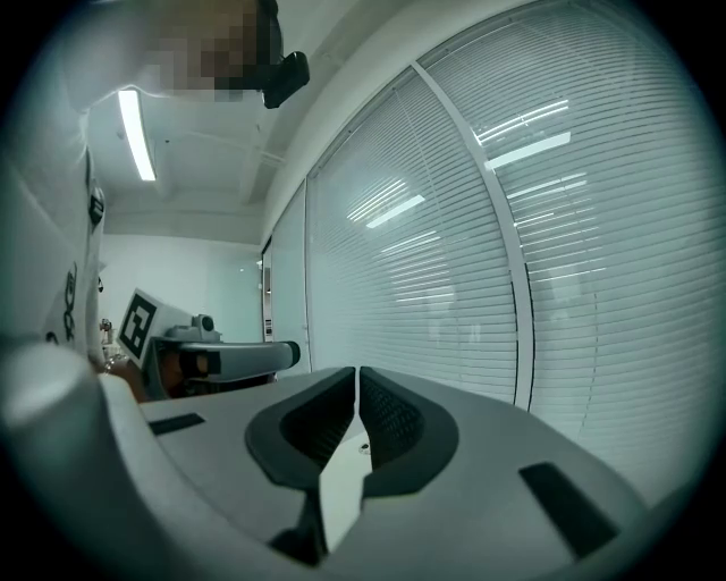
So how far away from us is point (319, 325) in this picture? Tell me briefly.

About 97 cm from the camera.

depth of point (506, 209)
Tell me briefly.

Depth: 30 cm.

Estimate depth: point (251, 215). Tell me briefly.

264 cm.

Measure the straight-line distance from point (506, 209) to point (251, 215). Tell me briefly.

Close to 351 cm.

How far is point (276, 257) from me, looking through this camera? Tell me briefly.

About 175 cm from the camera.

